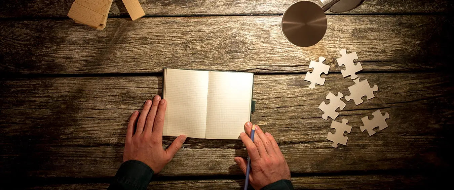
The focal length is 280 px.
Check whether the distance from the camera to the notebook left page at pixel (x=185, y=103) is below 0.3 m.
=> No.
Please estimate how far the notebook left page at pixel (x=185, y=103) lies from the white puzzle piece at pixel (x=316, y=72). Use m. Roughly is fine.
=> 0.29 m.
Where along the depth axis is the open notebook, counting from the camera in m? Roughly is fine.
=> 0.58 m.
